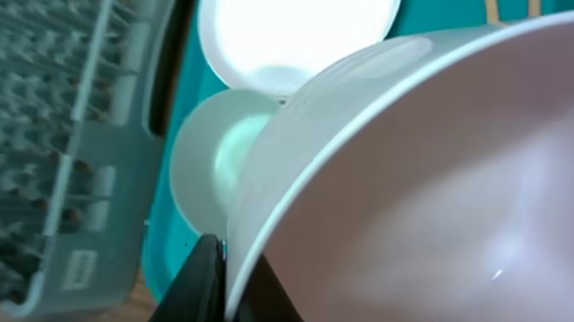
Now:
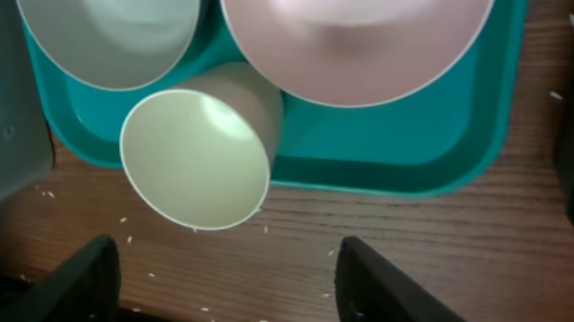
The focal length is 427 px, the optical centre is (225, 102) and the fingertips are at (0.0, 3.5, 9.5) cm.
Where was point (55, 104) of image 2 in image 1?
[156, 239]
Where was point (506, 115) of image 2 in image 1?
out of view
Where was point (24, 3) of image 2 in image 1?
[172, 160]
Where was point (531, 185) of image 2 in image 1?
out of view
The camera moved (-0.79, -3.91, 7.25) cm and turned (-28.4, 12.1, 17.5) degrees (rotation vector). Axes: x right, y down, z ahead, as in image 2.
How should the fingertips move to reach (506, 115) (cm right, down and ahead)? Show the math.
In image 1: out of view, so can't triangulate
Estimated depth ≈ 21.5 cm
Right of the camera ≈ 14.3 cm
Down from the camera ≈ 0.7 cm
From the fingertips = (right, down, depth) − fingertips = (14.3, 0.7, 21.5) − (0.0, 3.5, 9.5) = (14.3, -2.8, 12.0) cm
Would the fingertips close on that exact spot? no
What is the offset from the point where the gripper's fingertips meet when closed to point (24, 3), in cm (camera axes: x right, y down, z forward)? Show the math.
In image 1: (172, 160)
Lens distortion: small
With the camera's turn undone = (172, 160) rotated by (28.4, -12.1, -17.5) degrees = (59, -28)
Parallax in x = 59 − 24 = 35 px
Pixels from centre = 59 − 225 = -166 px
Depth = (focal length × move right − pixels from centre × move ahead) / parallax = (427 × (-0.79) − (-166) × 7.25) / 35 = (-337.33 − (-1203.5)) / 35 = 866.17 / 35 = 24.7 cm
Right of the camera = (x − centre x) × depth / focal length = (24 − 225) × 24.7 / 427 = -11.6 cm
Down from the camera = (y − centre y) × depth / focal length = (3 − 102) × 24.7 / 427 = -5.7 cm
From the fingertips = (right, down, depth) − fingertips = (-11.6, -5.7, 24.7) − (0.0, 3.5, 9.5) = (-11.6, -9.2, 15.2) cm
Would the fingertips close on that exact spot? no
